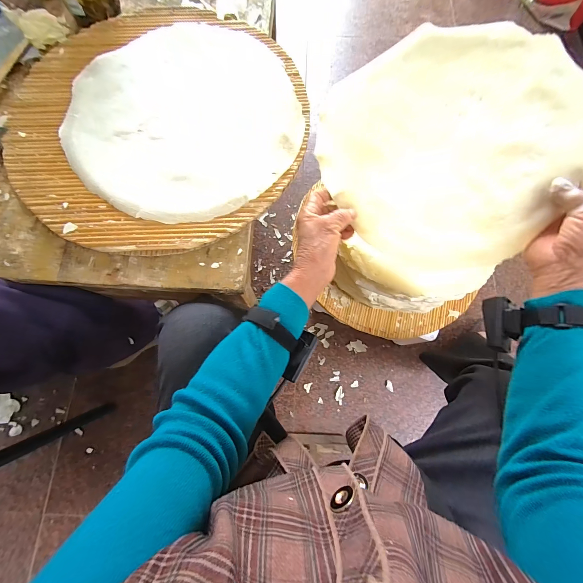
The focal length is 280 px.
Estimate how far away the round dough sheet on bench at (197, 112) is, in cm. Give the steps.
Opposite edges: (58, 129), (304, 129)
Real span ≈ 37.4 cm
Span in pixels = 304 - 58 = 246 px
Depth = focal length * real span / span in pixels = 280 * 37.4 / 246 = 42.6 cm
